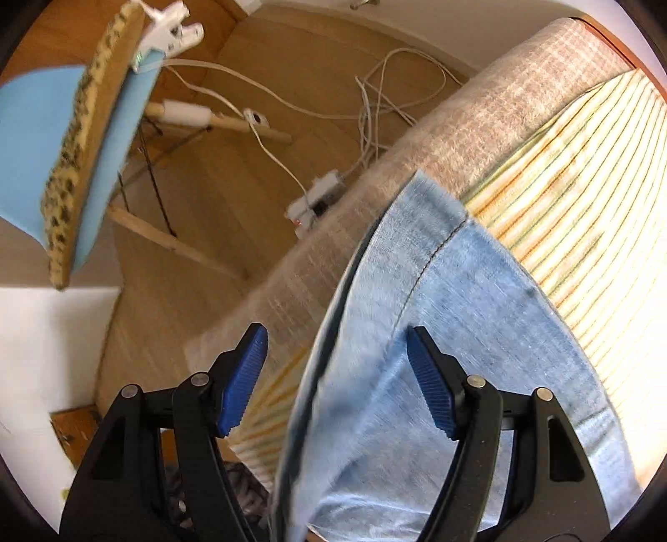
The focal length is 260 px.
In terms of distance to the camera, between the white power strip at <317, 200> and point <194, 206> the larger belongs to point <194, 206>.
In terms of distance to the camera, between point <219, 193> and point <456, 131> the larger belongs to point <219, 193>.
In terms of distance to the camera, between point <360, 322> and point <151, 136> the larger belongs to point <151, 136>.
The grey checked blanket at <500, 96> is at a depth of 10.5 centimetres.
